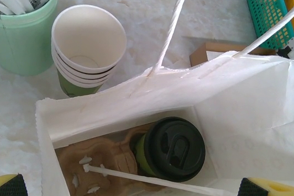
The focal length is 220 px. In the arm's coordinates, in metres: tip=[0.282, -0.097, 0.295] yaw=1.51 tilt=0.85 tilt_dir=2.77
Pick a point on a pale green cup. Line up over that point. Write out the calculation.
Pale green cup: at (18, 39)
Going straight down, the gripper lands at: (73, 185)
Error right in the picture: about -0.094 m
Error up in the picture: about 0.172 m
Picture right, in the arm's axes = (cos(yaw), sin(yaw)) = (cos(1.51), sin(1.51)) = (0.061, 0.998)
Picture up, in the arm's axes = (-sin(yaw), cos(yaw)) = (-0.998, 0.061)
Move = error right * picture right + error up * picture up = -0.094 * (0.061, 0.998) + 0.172 * (-0.998, 0.061) = (-0.177, -0.083) m
Goal = tip + move = (0.282, -0.097) + (-0.177, -0.083) = (0.105, -0.180) m
Length of the move = sqrt((-0.177)^2 + (-0.083)^2) = 0.195 m
Already lined up (within 0.02 m)? 0.195 >= 0.02, so no
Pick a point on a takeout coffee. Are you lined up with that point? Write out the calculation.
Takeout coffee: at (172, 150)
Going straight down, the gripper lands at: (73, 185)
Error right in the picture: about 0.110 m
Error up in the picture: about 0.044 m
Picture right, in the arm's axes = (cos(yaw), sin(yaw)) = (cos(1.51), sin(1.51)) = (0.061, 0.998)
Picture up, in the arm's axes = (-sin(yaw), cos(yaw)) = (-0.998, 0.061)
Move = error right * picture right + error up * picture up = 0.110 * (0.061, 0.998) + 0.044 * (-0.998, 0.061) = (-0.037, 0.112) m
Goal = tip + move = (0.282, -0.097) + (-0.037, 0.112) = (0.245, 0.015) m
Length of the move = sqrt((-0.037)^2 + 0.112^2) = 0.118 m
Lined up (within 0.02 m)? 0.118 >= 0.02, so no
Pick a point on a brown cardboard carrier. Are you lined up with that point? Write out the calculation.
Brown cardboard carrier: at (95, 175)
Going straight down, the gripper lands at: (73, 185)
Error right in the picture: about 0.035 m
Error up in the picture: about 0.016 m
Picture right, in the arm's axes = (cos(yaw), sin(yaw)) = (cos(1.51), sin(1.51)) = (0.061, 0.998)
Picture up, in the arm's axes = (-sin(yaw), cos(yaw)) = (-0.998, 0.061)
Move = error right * picture right + error up * picture up = 0.035 * (0.061, 0.998) + 0.016 * (-0.998, 0.061) = (-0.014, 0.036) m
Goal = tip + move = (0.282, -0.097) + (-0.014, 0.036) = (0.268, -0.061) m
Length of the move = sqrt((-0.014)^2 + 0.036^2) = 0.039 m
Lined up (within 0.02 m)? 0.039 >= 0.02, so no
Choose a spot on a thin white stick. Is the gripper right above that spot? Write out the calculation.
Thin white stick: at (151, 178)
Going straight down, the gripper lands at: (73, 185)
Error right in the picture: about 0.093 m
Error up in the picture: about 0.009 m
Picture right, in the arm's axes = (cos(yaw), sin(yaw)) = (cos(1.51), sin(1.51)) = (0.061, 0.998)
Picture up, in the arm's axes = (-sin(yaw), cos(yaw)) = (-0.998, 0.061)
Move = error right * picture right + error up * picture up = 0.093 * (0.061, 0.998) + 0.009 * (-0.998, 0.061) = (-0.003, 0.093) m
Goal = tip + move = (0.282, -0.097) + (-0.003, 0.093) = (0.279, -0.004) m
Length of the move = sqrt((-0.003)^2 + 0.093^2) = 0.093 m
Lined up (within 0.02 m)? 0.093 >= 0.02, so no
